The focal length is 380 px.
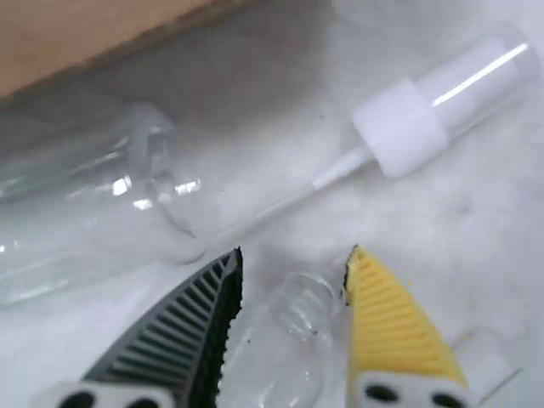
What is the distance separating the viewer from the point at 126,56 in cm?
12.2

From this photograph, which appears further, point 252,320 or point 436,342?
point 252,320

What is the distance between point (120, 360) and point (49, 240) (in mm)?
76

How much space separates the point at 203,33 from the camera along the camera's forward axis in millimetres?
120

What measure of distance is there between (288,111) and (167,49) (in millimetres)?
43

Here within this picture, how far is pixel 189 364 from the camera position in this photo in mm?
86

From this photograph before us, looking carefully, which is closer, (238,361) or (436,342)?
(436,342)

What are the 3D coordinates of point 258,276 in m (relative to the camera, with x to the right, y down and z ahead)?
(-0.006, 0.029, 0.152)

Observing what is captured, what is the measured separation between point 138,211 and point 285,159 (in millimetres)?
55

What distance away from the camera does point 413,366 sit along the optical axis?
0.083 metres

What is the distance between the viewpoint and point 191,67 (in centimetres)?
12.3

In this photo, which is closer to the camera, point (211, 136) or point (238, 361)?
point (211, 136)

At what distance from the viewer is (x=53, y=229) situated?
138 mm

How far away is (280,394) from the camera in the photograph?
0.173 meters

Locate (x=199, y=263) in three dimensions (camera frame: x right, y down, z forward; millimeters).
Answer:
(-29, 23, 150)

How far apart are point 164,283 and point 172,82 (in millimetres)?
77

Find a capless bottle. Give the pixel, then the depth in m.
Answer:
(297, 314), 0.156 m

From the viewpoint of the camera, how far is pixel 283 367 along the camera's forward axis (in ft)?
0.549
